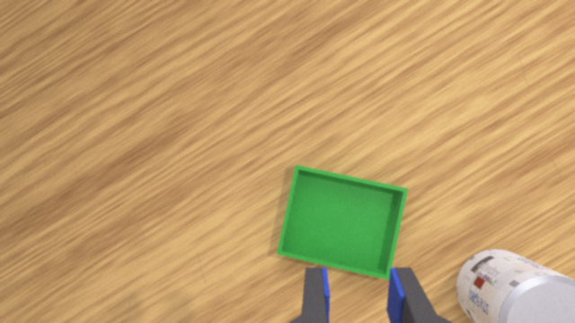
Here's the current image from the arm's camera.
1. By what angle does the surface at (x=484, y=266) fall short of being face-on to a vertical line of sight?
90 deg
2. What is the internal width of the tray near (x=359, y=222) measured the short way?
7.9 cm
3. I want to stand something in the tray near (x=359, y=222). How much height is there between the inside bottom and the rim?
1.9 cm
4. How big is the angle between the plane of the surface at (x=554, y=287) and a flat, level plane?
0 deg
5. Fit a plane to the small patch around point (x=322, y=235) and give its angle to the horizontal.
0 deg
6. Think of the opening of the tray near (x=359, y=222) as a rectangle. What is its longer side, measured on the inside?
9.9 cm
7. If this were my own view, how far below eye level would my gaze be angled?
85 deg
